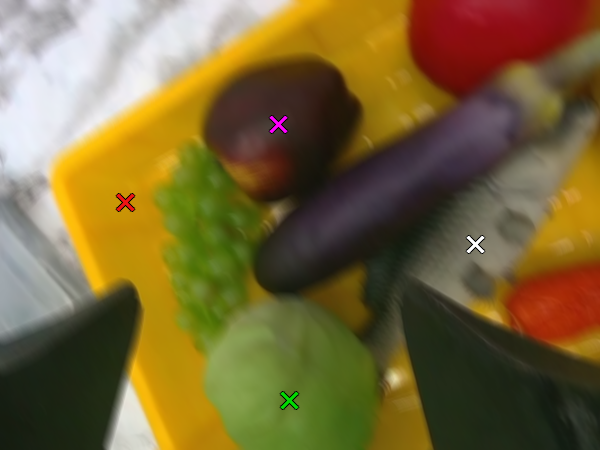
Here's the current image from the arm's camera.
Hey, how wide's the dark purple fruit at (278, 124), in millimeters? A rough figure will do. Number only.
75
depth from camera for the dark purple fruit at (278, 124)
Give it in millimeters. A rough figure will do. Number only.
218
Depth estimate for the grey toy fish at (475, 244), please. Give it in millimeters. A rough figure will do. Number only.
223
